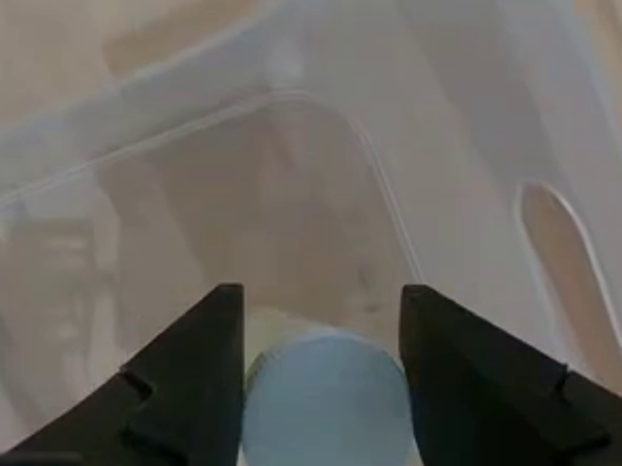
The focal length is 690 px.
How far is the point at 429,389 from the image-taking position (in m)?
0.09

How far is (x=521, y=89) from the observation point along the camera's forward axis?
16.7 centimetres

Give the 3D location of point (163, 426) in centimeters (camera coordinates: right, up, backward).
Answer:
(-1.4, -1.8, -6.3)

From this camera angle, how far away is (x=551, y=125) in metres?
0.17

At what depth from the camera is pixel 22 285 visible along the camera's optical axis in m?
0.15

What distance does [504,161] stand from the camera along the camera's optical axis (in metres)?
0.17

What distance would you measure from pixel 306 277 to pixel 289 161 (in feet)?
0.09

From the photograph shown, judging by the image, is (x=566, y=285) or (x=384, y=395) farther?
(x=566, y=285)

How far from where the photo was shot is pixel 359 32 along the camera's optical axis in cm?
16.0

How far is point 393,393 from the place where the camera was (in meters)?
0.10

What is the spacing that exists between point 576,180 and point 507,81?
0.098ft

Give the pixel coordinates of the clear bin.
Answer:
(441,85)

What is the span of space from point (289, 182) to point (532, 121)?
61mm

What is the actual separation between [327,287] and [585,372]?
0.225 ft

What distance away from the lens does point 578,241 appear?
17.3 cm

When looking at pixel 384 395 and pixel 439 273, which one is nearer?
pixel 384 395

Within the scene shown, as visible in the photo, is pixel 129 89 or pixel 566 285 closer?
pixel 129 89

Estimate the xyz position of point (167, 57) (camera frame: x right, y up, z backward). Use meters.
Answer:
(-0.033, 0.040, -0.154)

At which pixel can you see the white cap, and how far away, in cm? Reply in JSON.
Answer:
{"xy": [321, 422], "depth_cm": 9.7}
